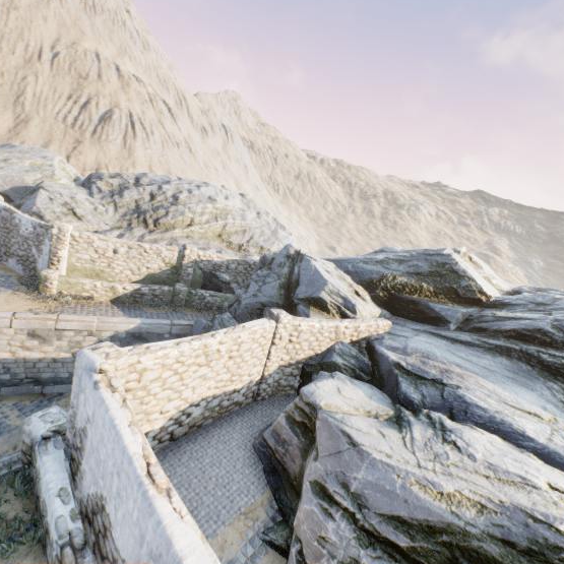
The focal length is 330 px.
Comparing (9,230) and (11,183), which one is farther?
(11,183)

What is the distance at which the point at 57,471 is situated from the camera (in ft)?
19.4

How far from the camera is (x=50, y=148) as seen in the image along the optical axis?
39.6m

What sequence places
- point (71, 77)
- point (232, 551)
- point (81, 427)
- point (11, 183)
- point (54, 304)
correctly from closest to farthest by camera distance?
point (81, 427), point (232, 551), point (54, 304), point (11, 183), point (71, 77)

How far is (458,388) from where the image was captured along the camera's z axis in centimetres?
980

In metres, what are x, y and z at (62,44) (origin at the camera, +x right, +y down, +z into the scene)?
(-36.88, -39.87, 52.35)

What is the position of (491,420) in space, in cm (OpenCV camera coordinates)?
(535, 354, 867)

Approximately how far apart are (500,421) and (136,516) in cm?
866

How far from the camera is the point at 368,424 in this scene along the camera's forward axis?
7.61 metres

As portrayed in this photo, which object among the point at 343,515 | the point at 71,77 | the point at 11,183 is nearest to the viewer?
the point at 343,515

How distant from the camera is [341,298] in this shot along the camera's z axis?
14.3m

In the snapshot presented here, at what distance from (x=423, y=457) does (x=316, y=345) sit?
6302 mm

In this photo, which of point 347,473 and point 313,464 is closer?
point 347,473

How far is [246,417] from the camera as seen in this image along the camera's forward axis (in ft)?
34.2

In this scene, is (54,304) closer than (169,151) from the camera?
Yes

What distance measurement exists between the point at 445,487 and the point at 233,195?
2684 cm

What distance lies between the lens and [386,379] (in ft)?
36.9

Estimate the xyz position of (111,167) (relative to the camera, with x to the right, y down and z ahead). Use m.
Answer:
(-23.32, -15.65, 42.99)

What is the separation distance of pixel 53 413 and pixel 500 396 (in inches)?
456

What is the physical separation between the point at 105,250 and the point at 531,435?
17.3 meters

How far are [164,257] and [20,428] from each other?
9.30 meters

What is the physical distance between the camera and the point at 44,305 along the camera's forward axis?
516 inches

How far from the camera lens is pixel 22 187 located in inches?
832
